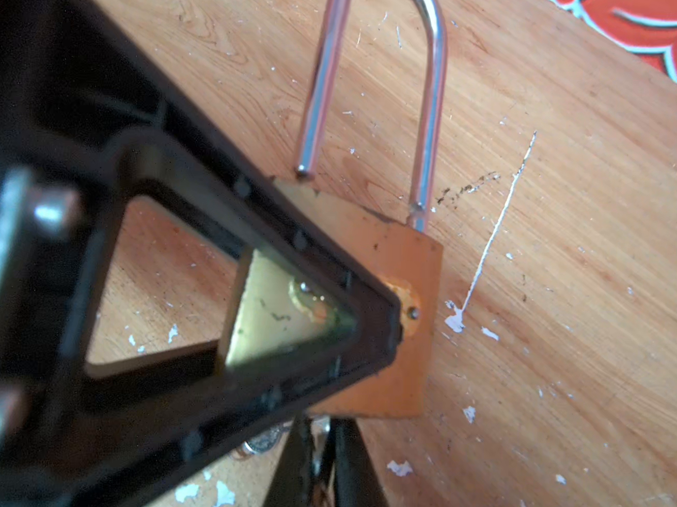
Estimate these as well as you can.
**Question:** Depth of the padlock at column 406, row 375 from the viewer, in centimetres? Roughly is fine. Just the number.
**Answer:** 9

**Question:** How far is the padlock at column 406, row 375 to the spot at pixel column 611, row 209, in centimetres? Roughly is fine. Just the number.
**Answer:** 26

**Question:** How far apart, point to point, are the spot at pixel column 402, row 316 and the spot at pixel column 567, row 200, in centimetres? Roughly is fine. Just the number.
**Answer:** 23

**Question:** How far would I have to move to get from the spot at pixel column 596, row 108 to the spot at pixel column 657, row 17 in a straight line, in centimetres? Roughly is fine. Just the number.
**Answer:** 15

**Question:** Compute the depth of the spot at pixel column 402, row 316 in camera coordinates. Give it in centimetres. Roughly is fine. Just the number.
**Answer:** 9

